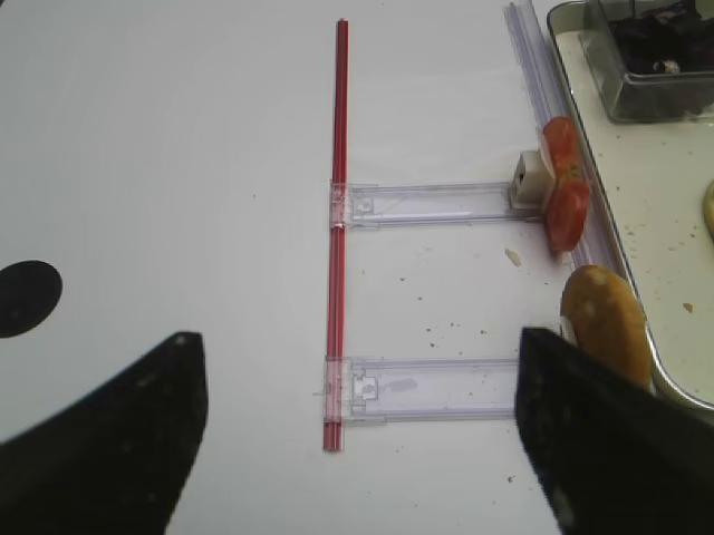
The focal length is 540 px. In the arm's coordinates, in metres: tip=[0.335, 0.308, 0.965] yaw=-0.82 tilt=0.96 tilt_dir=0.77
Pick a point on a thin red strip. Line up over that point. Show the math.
Thin red strip: at (336, 301)
Where the gripper would land: (366, 508)
Offset right in the picture ≈ -0.018 m
Offset up in the picture ≈ 0.125 m
Picture right, in the arm's axes = (cos(yaw), sin(yaw)) = (cos(-0.82), sin(-0.82)) = (0.682, -0.731)
Picture up, in the arm's axes = (-sin(yaw), cos(yaw)) = (0.731, 0.682)
Move = offset right · picture right + offset up · picture up = -0.018 · (0.682, -0.731) + 0.125 · (0.731, 0.682) = (0.079, 0.098) m
Target = tip + move = (0.335, 0.308) + (0.079, 0.098) = (0.414, 0.406) m
Distance to move = √(0.079² + 0.098²) = 0.126 m
Lined up before moving (within 0.02 m)? 0.126 ≥ 0.02, so no
